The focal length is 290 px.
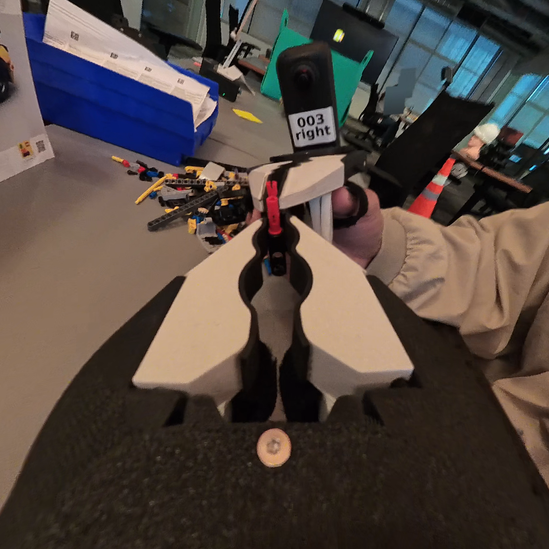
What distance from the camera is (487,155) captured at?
9.271ft

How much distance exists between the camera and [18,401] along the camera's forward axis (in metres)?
0.174

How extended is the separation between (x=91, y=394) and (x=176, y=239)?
0.271 metres

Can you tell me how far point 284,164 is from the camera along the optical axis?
19.1 cm

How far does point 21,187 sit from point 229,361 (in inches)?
13.76

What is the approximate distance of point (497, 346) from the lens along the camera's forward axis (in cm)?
35.9

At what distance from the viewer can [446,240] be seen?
35.4cm

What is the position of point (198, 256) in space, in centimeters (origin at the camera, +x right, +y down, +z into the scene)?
(-8.3, -2.1, 31.2)

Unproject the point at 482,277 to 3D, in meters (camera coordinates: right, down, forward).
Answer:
(0.257, 0.002, 0.351)

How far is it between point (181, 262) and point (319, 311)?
0.240m

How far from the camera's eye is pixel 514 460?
0.182ft

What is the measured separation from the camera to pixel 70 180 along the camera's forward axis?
32.6 centimetres

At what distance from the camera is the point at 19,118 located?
0.289 meters

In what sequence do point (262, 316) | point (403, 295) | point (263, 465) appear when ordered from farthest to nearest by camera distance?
point (403, 295) → point (262, 316) → point (263, 465)

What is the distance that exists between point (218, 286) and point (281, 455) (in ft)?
0.165

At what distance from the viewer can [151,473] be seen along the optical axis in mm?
50

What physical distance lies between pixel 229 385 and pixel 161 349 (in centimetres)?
1.9

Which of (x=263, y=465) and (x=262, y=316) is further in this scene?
(x=262, y=316)

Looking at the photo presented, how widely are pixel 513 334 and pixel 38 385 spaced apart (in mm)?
497

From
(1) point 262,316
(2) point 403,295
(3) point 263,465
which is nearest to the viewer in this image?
(3) point 263,465

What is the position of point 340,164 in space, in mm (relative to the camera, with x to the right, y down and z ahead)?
(40, -67, 166)
